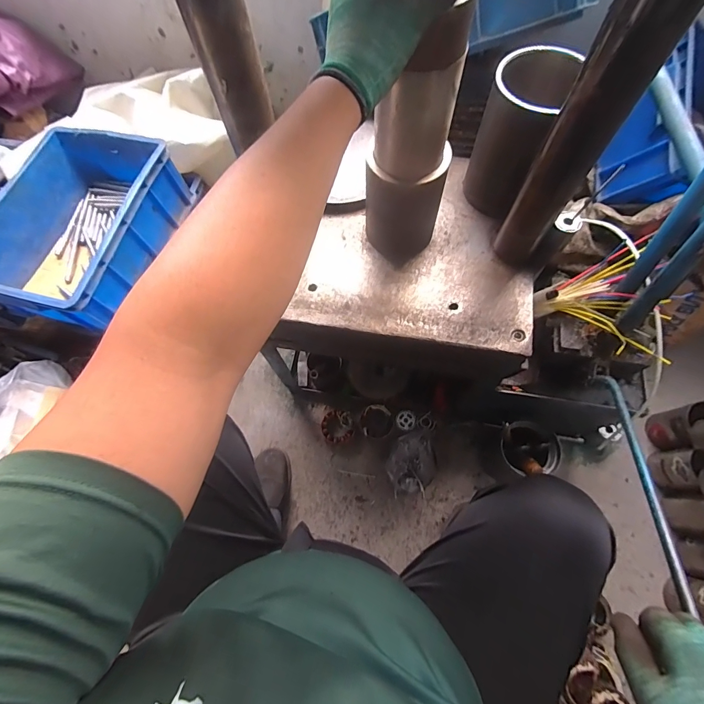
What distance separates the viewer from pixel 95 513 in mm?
184

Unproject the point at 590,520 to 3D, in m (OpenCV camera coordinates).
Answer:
(0.275, 0.194, 0.416)

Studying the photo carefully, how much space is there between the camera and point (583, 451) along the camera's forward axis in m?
0.892

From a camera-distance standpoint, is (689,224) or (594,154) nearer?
(594,154)

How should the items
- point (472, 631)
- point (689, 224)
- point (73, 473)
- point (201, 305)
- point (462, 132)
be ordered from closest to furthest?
1. point (73, 473)
2. point (201, 305)
3. point (472, 631)
4. point (689, 224)
5. point (462, 132)

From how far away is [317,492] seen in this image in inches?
34.73

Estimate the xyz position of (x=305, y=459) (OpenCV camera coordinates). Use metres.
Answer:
(-0.117, 0.272, 0.911)

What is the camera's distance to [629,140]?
653mm

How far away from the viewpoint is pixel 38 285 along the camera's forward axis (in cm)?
80.9

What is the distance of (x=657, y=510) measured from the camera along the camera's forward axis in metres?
0.411

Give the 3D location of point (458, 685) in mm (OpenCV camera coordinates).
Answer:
(103, 322, 349)

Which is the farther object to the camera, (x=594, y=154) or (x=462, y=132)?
(x=462, y=132)

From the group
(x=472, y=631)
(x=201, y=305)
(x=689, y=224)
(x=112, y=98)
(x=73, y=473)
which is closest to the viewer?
(x=73, y=473)

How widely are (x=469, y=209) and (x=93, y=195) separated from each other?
85.2cm

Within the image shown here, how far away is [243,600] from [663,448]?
0.990 m

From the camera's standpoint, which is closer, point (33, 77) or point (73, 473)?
point (73, 473)

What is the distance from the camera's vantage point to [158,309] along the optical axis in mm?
217

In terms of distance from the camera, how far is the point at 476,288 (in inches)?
22.49

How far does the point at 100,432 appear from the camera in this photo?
19.5 cm

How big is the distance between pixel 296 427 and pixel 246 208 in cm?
75.6

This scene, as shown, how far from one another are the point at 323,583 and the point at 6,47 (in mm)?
1244

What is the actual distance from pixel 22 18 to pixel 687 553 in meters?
1.987

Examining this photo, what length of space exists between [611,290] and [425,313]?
0.312m
